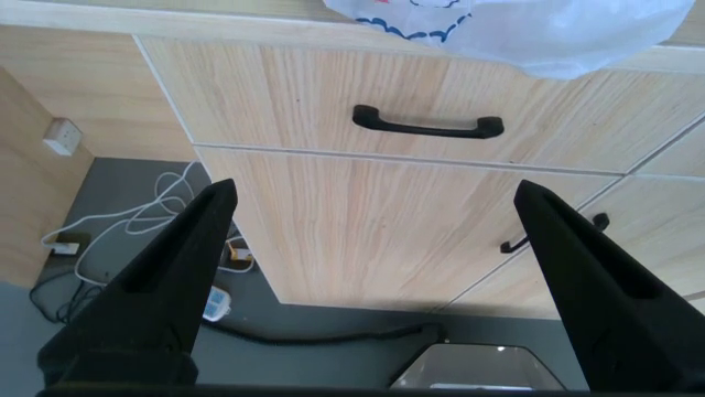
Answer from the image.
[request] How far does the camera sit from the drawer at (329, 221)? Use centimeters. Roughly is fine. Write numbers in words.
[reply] Forty-seven centimetres.
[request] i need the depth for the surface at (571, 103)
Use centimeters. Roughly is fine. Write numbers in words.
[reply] Twenty-seven centimetres.
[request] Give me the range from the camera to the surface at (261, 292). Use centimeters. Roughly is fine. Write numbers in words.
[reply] Ninety-four centimetres.
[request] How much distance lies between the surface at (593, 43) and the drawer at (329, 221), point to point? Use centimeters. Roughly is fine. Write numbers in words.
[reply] Thirty-four centimetres.
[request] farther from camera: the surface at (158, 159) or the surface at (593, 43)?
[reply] The surface at (158, 159).
